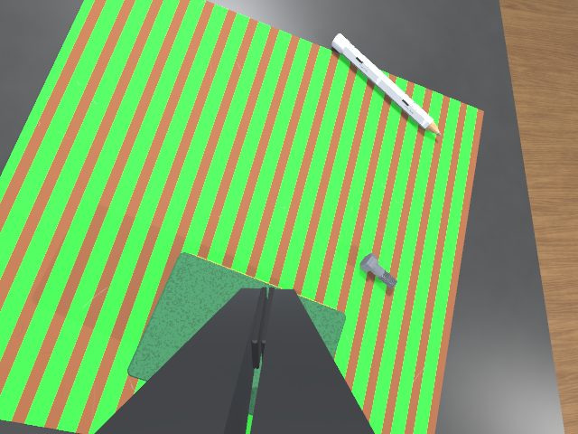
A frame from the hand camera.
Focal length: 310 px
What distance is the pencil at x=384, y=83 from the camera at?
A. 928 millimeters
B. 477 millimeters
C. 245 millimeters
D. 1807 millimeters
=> C.
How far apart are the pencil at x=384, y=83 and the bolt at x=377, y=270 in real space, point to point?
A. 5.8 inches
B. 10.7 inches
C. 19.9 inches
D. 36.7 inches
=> A.
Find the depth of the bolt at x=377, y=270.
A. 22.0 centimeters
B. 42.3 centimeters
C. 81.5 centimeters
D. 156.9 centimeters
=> A.
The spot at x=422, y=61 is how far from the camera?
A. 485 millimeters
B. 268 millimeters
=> B.
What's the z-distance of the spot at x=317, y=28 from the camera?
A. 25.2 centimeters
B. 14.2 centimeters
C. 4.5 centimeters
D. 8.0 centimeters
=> A.
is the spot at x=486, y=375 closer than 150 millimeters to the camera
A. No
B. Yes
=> A.
